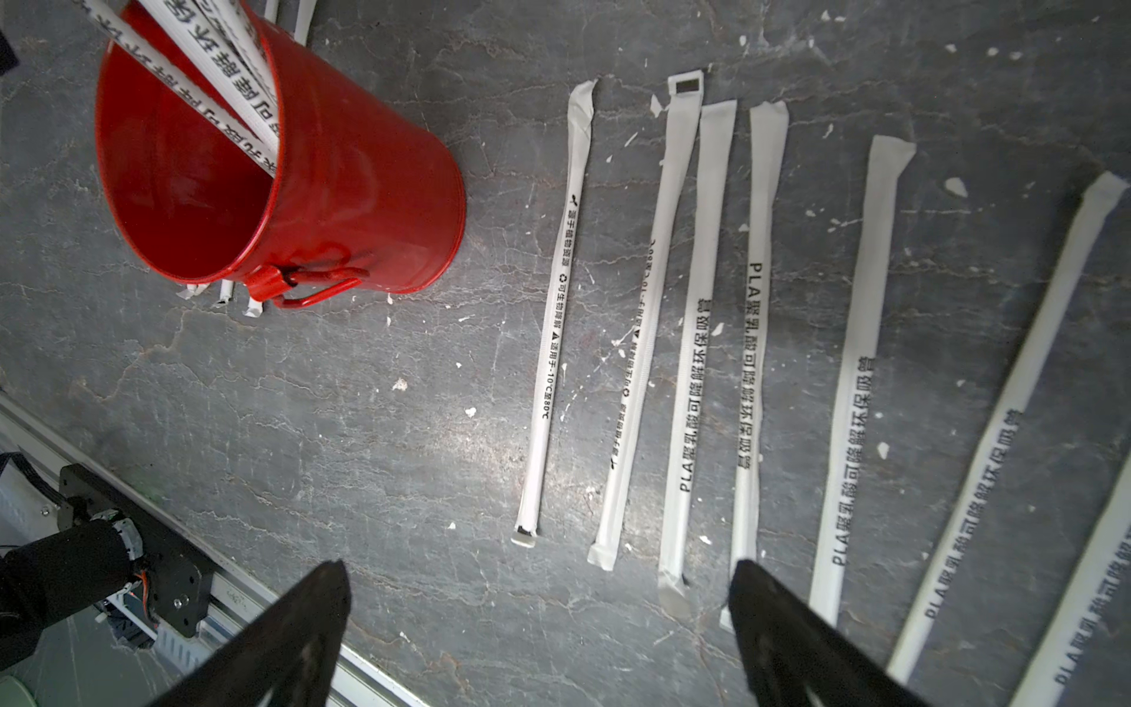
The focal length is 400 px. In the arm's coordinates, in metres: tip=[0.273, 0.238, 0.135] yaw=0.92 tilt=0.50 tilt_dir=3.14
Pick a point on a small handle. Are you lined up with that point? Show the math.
Small handle: at (347, 276)
Where the gripper would land: (617, 440)
Offset right in the image ~ -0.103 m
Offset up in the image ~ 0.075 m
Image right, in the arm's axes = (cos(yaw), sin(yaw)) = (cos(0.92), sin(0.92)) = (0.606, 0.796)
Image up, in the arm's axes = (-sin(yaw), cos(yaw)) = (-0.796, 0.606)
Move = offset right * image right + offset up * image up = -0.103 * (0.606, 0.796) + 0.075 * (-0.796, 0.606) = (-0.122, -0.037) m
New position = tip + move = (0.273, 0.238) + (-0.122, -0.037) = (0.151, 0.201) m
Distance to move = sqrt((-0.122)**2 + (-0.037)**2) = 0.127 m
Lined up (within 0.02 m)? 0.127 >= 0.02, so no
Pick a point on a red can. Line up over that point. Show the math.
Red can: at (355, 219)
Where the gripper would land: (617, 440)
Offset right in the image ~ -0.094 m
Offset up in the image ~ 0.094 m
Image right, in the arm's axes = (cos(yaw), sin(yaw)) = (cos(0.92), sin(0.92)) = (0.606, 0.796)
Image up, in the arm's axes = (-sin(yaw), cos(yaw)) = (-0.796, 0.606)
Move = offset right * image right + offset up * image up = -0.094 * (0.606, 0.796) + 0.094 * (-0.796, 0.606) = (-0.132, -0.018) m
New position = tip + move = (0.273, 0.238) + (-0.132, -0.018) = (0.141, 0.220) m
Distance to move = sqrt((-0.132)**2 + (-0.018)**2) = 0.133 m
Lined up before the move (within 0.02 m)? 0.133 >= 0.02, so no
